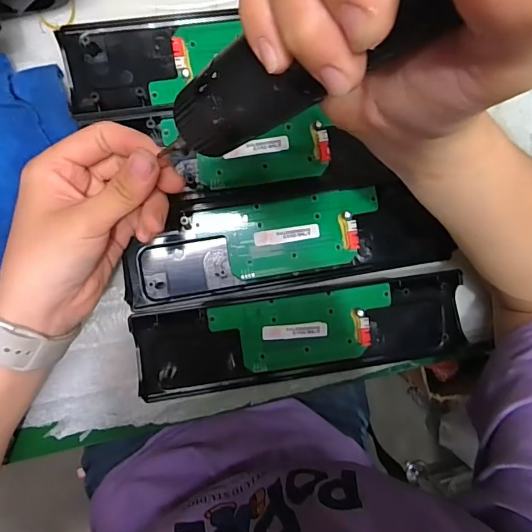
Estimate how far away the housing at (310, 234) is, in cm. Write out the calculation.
Edge pixels: (123, 272), (439, 224)
Real span ≈ 23.9 cm
Span in the image = √((439 - 123)² + (272 - 224)²) = 320 px
Focal length ≈ 430 px
Depth = focal length · real span / span in the image = 430 · 23.9 / 320 = 32.1 cm
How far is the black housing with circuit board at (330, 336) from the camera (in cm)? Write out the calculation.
Edge pixels: (138, 357), (486, 307)
Real span ≈ 26.3 cm
Span in the image = √((486 - 138)² + (357 - 307)²) = 352 px
Depth = focal length · real span / span in the image = 430 · 26.3 / 352 = 32.1 cm
